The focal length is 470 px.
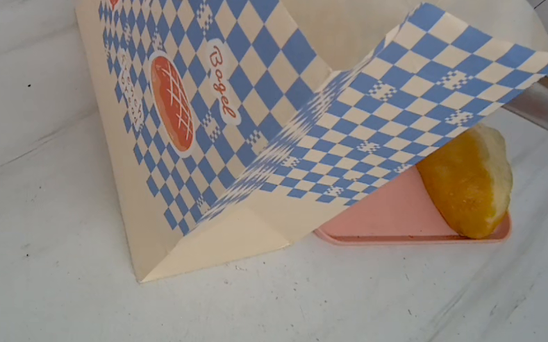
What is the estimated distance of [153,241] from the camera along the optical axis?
318mm

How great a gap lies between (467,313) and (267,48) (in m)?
0.449

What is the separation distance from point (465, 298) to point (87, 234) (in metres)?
0.390

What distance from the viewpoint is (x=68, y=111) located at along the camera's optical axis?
15.56 inches

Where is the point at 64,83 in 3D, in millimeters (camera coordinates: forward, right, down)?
(403, -197, -76)

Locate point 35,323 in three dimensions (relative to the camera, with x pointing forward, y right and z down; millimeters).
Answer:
(324, -174, 105)

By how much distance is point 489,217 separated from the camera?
0.509 meters

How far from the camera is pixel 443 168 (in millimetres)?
523

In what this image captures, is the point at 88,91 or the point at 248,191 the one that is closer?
the point at 248,191

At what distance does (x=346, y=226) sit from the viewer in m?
0.501

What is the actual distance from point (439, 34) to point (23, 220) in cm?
31.4

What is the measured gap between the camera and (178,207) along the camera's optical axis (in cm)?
26.7

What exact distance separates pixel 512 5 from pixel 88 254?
1.048 feet

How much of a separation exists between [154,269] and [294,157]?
0.166 m

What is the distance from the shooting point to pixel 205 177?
0.229 meters

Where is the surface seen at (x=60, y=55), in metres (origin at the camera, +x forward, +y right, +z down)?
(0.411, -0.206, -0.104)

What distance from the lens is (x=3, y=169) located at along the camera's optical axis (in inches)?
13.66

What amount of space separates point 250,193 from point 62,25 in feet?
0.974

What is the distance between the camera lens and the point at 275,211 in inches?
12.46
